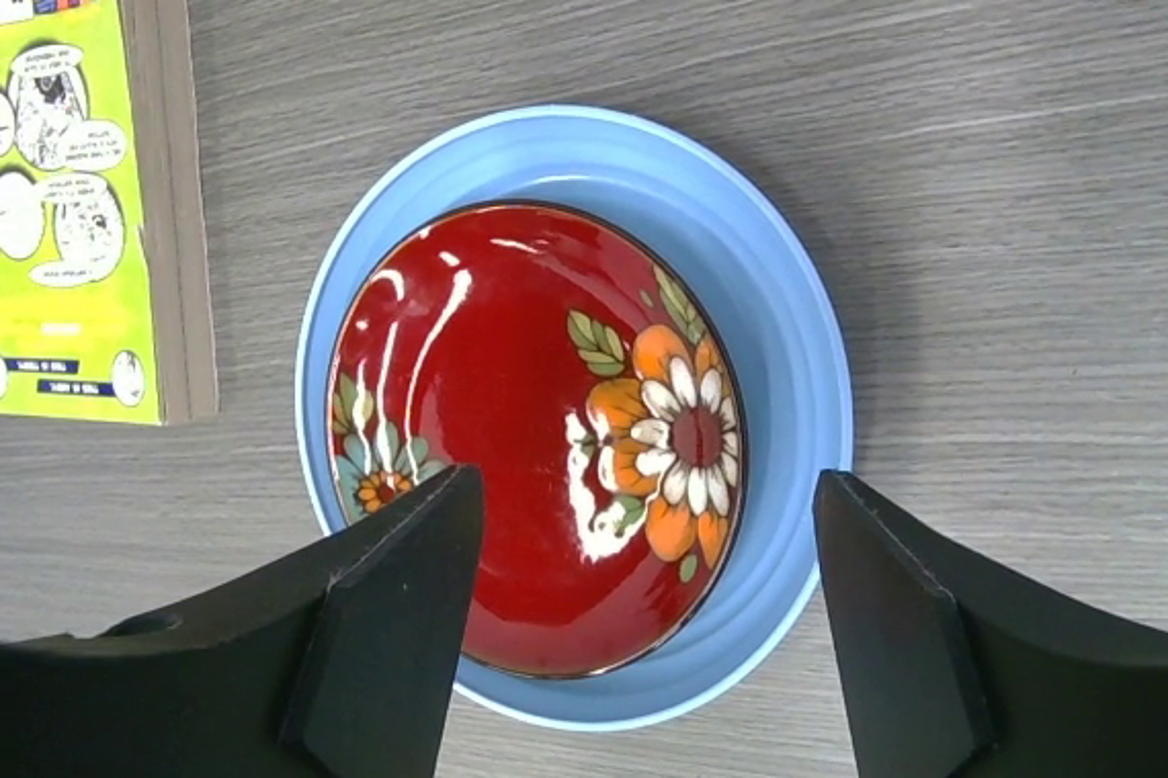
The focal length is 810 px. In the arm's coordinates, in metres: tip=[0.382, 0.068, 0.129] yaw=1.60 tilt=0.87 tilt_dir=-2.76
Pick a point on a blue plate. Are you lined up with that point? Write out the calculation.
Blue plate: pixel (611, 164)
Spot straight below the gripper: (766, 430)
Gap right in the picture ≈ -0.050 m
Gap up in the picture ≈ 0.078 m
Picture right, in the arm's axes = (cos(yaw), sin(yaw)) = (cos(1.60), sin(1.60)) = (-0.029, 1.000)
Picture up, in the arm's axes = (-sin(yaw), cos(yaw)) = (-1.000, -0.029)
Move = gap right * picture right + gap up * picture up = -0.050 * (-0.029, 1.000) + 0.078 * (-1.000, -0.029) = (-0.077, -0.052) m
Goal = tip + move = (0.382, 0.068) + (-0.077, -0.052) = (0.305, 0.016) m
Distance to move = sqrt((-0.077)^2 + (-0.052)^2) = 0.093 m
Lined up (within 0.02 m)? 0.093 >= 0.02, so no
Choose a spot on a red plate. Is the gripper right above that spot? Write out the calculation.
Red plate: pixel (517, 342)
Spot straight below the gripper: (766, 430)
Gap right in the picture ≈ -0.084 m
Gap up in the picture ≈ 0.023 m
Picture right, in the arm's axes = (cos(yaw), sin(yaw)) = (cos(1.60), sin(1.60)) = (-0.029, 1.000)
Picture up, in the arm's axes = (-sin(yaw), cos(yaw)) = (-1.000, -0.029)
Move = gap right * picture right + gap up * picture up = -0.084 * (-0.029, 1.000) + 0.023 * (-1.000, -0.029) = (-0.021, -0.085) m
Goal = tip + move = (0.382, 0.068) + (-0.021, -0.085) = (0.361, -0.017) m
Distance to move = sqrt((-0.021)^2 + (-0.085)^2) = 0.088 m
Lined up (within 0.02 m)? 0.088 >= 0.02, so no
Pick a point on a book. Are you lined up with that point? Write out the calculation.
Book: pixel (107, 318)
Spot straight below the gripper: (766, 430)
Gap right in the picture ≈ -0.273 m
Gap up in the picture ≈ 0.031 m
Picture right, in the arm's axes = (cos(yaw), sin(yaw)) = (cos(1.60), sin(1.60)) = (-0.029, 1.000)
Picture up, in the arm's axes = (-sin(yaw), cos(yaw)) = (-1.000, -0.029)
Move = gap right * picture right + gap up * picture up = -0.273 * (-0.029, 1.000) + 0.031 * (-1.000, -0.029) = (-0.023, -0.274) m
Goal = tip + move = (0.382, 0.068) + (-0.023, -0.274) = (0.359, -0.206) m
Distance to move = sqrt((-0.023)^2 + (-0.274)^2) = 0.275 m
Lined up (within 0.02 m)? 0.275 >= 0.02, so no
